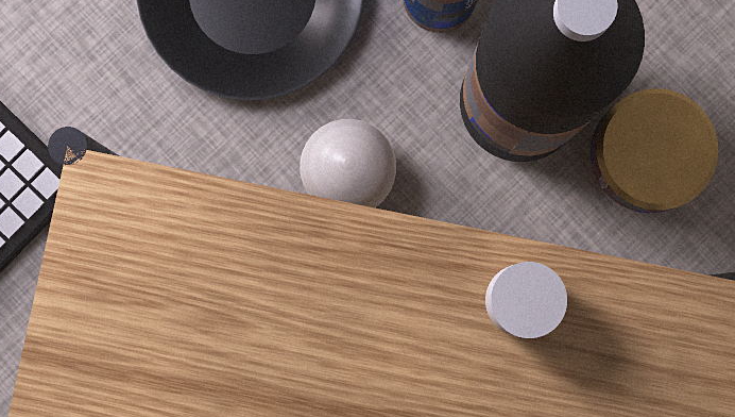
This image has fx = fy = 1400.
**Camera-wise, the bottle at (550, 59) or the ball at (348, 163), which is closer?**
the bottle

**What is the distance between the camera and the cylinder at (526, 300)?**
666 millimeters

**Check whether the distance from the camera to the spot at pixel (252, 49) is below 480 millimeters. Return a boolean.**
false

**The spot at pixel (300, 237) or the spot at pixel (279, 52): which one is farther away from the camera?**
the spot at pixel (279, 52)

**Depth of the spot at pixel (371, 411) from the viewer?**
695 millimeters

**For this image, determine the depth of the spot at pixel (652, 97).**
971 millimeters

**How far is the spot at pixel (23, 282) from me, looking through this camera?**
997 millimeters

